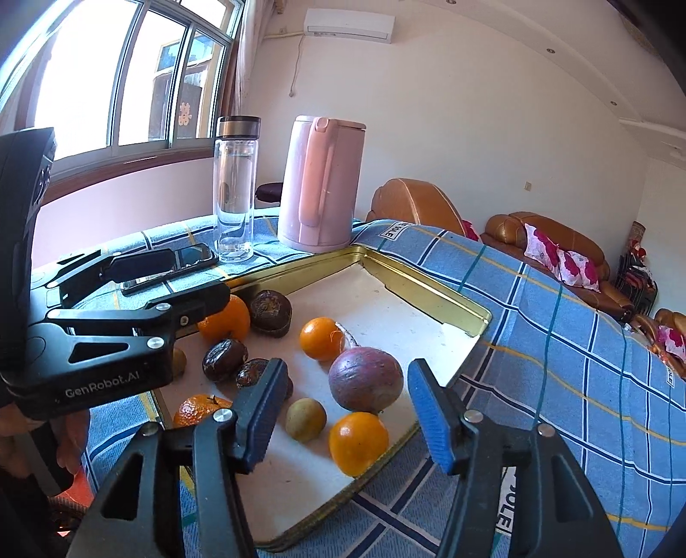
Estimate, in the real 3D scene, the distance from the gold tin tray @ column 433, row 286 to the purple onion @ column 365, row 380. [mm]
The Euclidean distance from the gold tin tray @ column 433, row 286 to the purple onion @ column 365, row 380 measures 168 millimetres.
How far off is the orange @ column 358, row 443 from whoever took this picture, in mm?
Along the camera's viewing axis, the orange @ column 358, row 443 is 129 millimetres out.
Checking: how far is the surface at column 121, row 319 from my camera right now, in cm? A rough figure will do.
The range from the camera to the surface at column 121, row 319 is 8 centimetres.
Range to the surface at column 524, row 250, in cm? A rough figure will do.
The surface at column 524, row 250 appears at a camera distance of 197 centimetres.
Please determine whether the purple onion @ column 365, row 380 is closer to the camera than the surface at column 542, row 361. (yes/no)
yes
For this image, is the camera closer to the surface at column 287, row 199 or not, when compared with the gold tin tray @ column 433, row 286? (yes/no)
no
